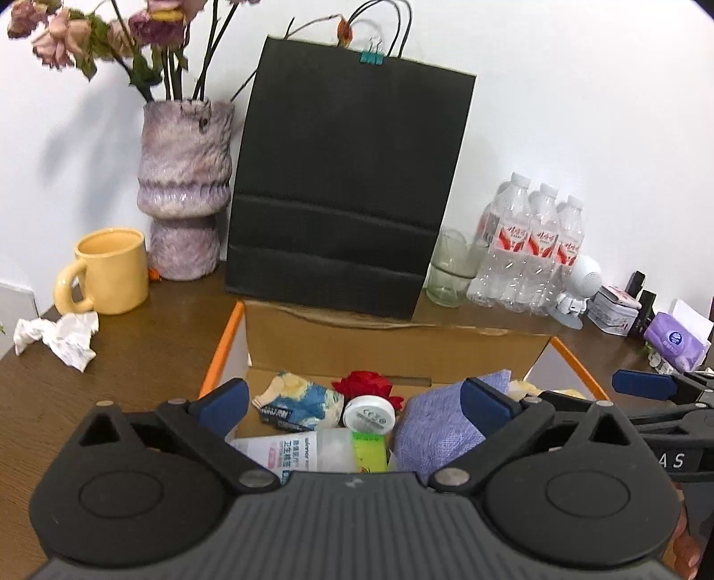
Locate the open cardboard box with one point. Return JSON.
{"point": [402, 344]}
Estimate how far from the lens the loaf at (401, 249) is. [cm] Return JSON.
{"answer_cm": null}
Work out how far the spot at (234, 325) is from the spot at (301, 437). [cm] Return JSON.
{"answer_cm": 10.2}
